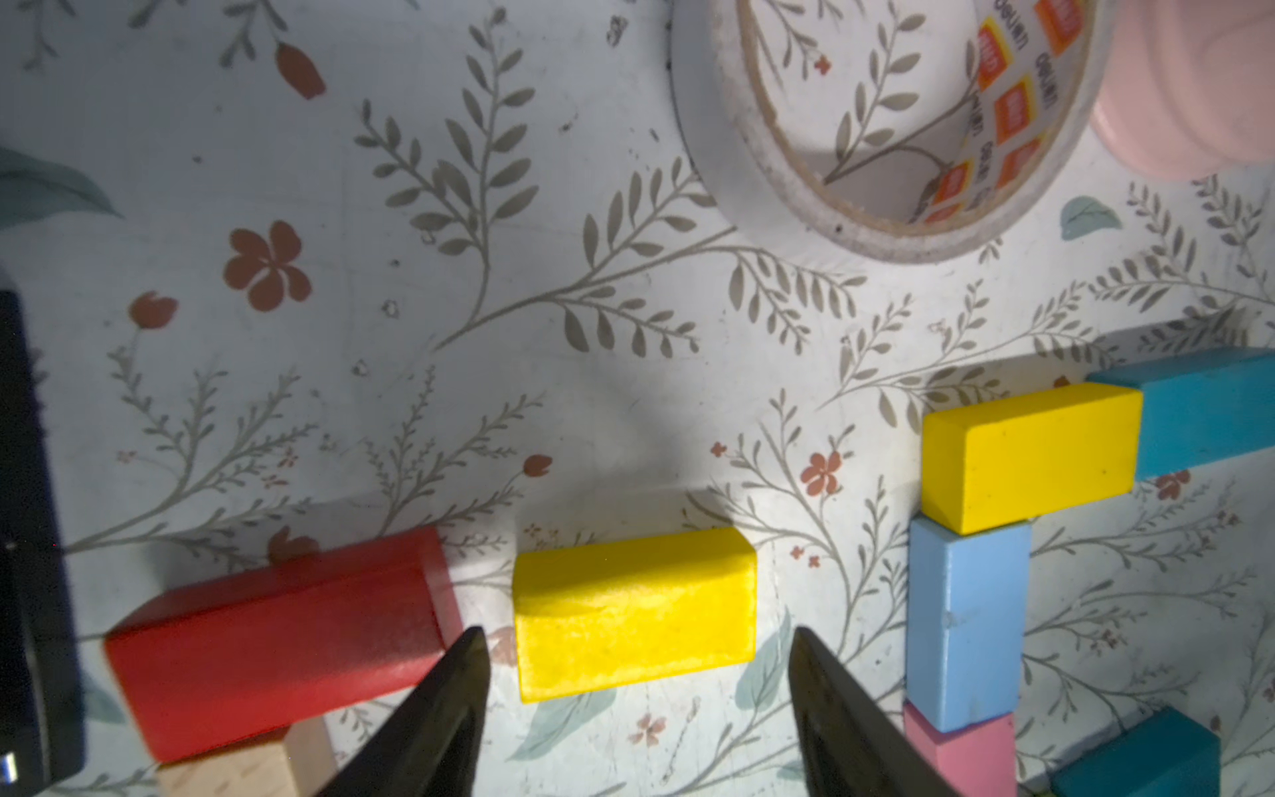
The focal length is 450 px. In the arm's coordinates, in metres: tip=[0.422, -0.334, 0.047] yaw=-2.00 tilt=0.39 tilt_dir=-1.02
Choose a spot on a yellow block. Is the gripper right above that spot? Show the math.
Yellow block: at (635, 615)
Going straight down, the gripper lands at: (627, 621)
Error right in the image ≈ 0.003 m
Error up in the image ≈ 0.001 m
Image right, in the arm's axes = (cos(yaw), sin(yaw)) = (cos(-2.00), sin(-2.00)) = (-0.416, -0.909)
Image up, in the arm's axes = (-sin(yaw), cos(yaw)) = (0.909, -0.416)
Move = error right × image right + error up × image up = 0.003 × (-0.416, -0.909) + 0.001 × (0.909, -0.416) = (0.000, -0.003) m
New position = tip + move = (0.422, -0.334) + (0.000, -0.003) = (0.422, -0.337) m
Distance to move = √(0.000² + (-0.003)²) = 0.003 m
Lined up (within 0.02 m)? 0.003 < 0.02, so yes
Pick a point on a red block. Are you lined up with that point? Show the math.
Red block: at (276, 656)
Going straight down, the gripper lands at: (627, 621)
Error right in the image ≈ -0.073 m
Error up in the image ≈ 0.001 m
Image right, in the arm's axes = (cos(yaw), sin(yaw)) = (cos(-2.00), sin(-2.00)) = (-0.416, -0.909)
Image up, in the arm's axes = (-sin(yaw), cos(yaw)) = (0.909, -0.416)
Move = error right × image right + error up × image up = -0.073 × (-0.416, -0.909) + 0.001 × (0.909, -0.416) = (0.031, 0.066) m
New position = tip + move = (0.422, -0.334) + (0.031, 0.066) = (0.453, -0.268) m
Distance to move = √(0.031² + 0.066²) = 0.073 m
Lined up (within 0.02 m)? 0.073 ≥ 0.02, so no
